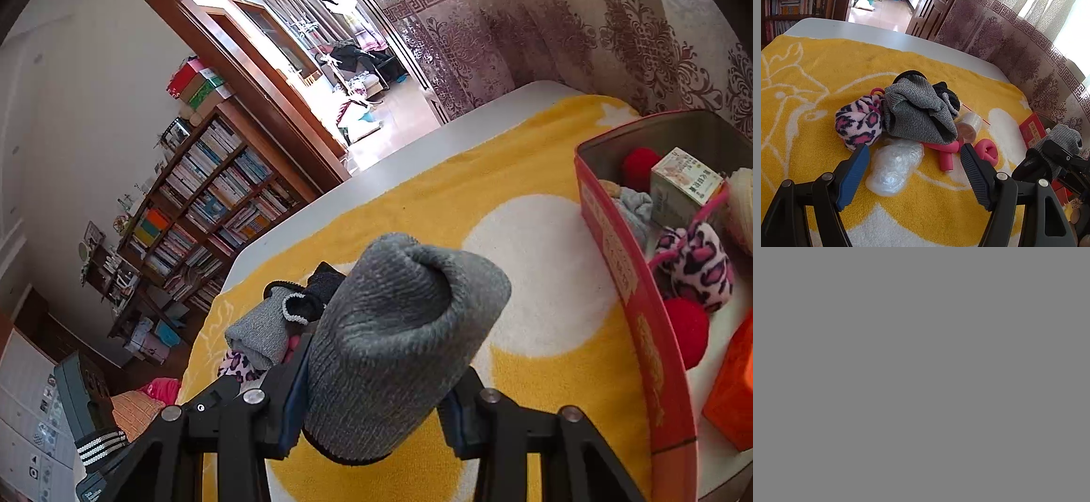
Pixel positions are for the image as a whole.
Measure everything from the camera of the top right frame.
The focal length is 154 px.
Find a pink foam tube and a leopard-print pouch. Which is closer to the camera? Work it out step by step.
Pink foam tube: pixel (949, 149), depth ~ 18.0 cm
Leopard-print pouch: pixel (860, 124), depth ~ 13.6 cm
Depths: 13.6 < 18.0
Answer: leopard-print pouch
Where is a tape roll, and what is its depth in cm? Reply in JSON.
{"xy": [968, 126], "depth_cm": 20.3}
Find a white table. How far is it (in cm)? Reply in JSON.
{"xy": [887, 38], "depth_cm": 38.4}
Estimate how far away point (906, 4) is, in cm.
356.7
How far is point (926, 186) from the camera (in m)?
0.160
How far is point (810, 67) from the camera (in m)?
0.212
